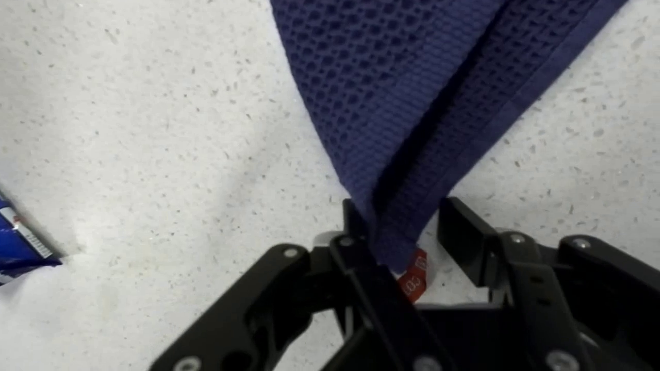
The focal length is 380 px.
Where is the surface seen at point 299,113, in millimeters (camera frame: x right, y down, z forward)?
(-15, -30, 169)

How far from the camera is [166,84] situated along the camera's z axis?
7.12 inches

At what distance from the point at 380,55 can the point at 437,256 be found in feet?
0.321

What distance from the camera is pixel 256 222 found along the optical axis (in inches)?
7.82

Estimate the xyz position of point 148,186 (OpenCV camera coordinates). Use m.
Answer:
(-0.102, 0.003, 0.208)

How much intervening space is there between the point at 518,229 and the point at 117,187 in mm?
210

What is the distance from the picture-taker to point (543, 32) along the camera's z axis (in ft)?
0.430

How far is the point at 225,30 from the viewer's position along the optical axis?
0.164m

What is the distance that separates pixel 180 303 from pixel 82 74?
14.3 cm

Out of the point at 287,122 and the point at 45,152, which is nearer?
the point at 287,122

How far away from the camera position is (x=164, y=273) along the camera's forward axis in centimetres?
23.1

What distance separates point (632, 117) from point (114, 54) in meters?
0.222

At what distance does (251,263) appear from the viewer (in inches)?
8.26

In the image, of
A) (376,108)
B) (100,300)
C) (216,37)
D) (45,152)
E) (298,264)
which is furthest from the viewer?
(100,300)

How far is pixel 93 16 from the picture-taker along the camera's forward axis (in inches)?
6.97

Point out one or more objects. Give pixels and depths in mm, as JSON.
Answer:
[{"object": "counter", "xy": [180, 154], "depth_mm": 194}, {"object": "towel", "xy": [381, 77], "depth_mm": 138}]

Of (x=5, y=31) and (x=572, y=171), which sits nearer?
(x=572, y=171)

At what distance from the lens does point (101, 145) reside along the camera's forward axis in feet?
0.674
